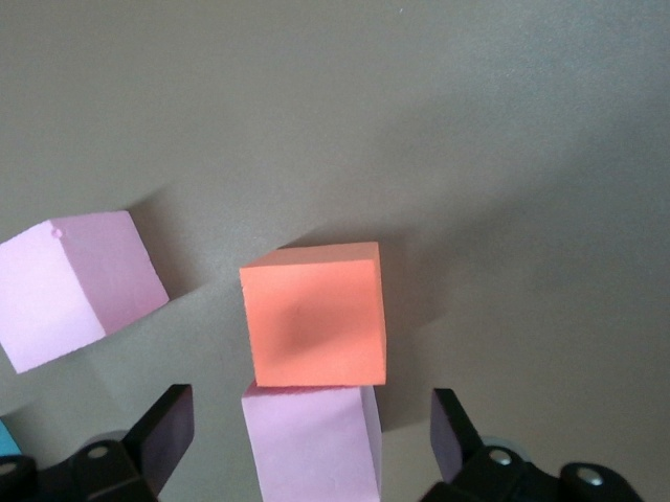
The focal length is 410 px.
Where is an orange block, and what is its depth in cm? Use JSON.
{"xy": [312, 298], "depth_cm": 18.7}
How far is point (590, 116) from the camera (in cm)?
21.2
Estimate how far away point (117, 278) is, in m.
0.22
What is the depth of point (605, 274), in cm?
22.4
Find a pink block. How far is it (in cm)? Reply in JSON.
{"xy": [80, 279], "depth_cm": 20.0}
